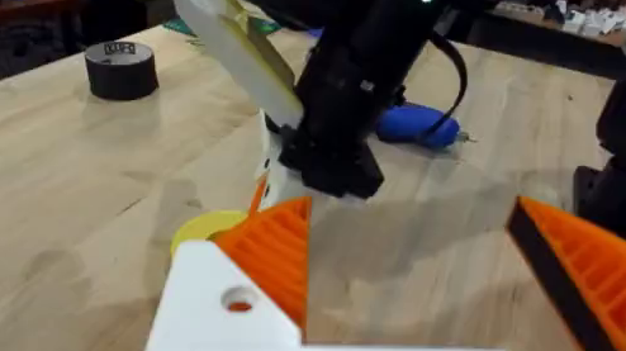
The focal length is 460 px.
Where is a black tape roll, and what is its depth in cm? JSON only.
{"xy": [119, 61], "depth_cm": 57.3}
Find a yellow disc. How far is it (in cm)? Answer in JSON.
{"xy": [213, 223], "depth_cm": 39.3}
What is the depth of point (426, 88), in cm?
72.0
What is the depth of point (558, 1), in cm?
156.0
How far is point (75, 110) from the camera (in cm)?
55.4
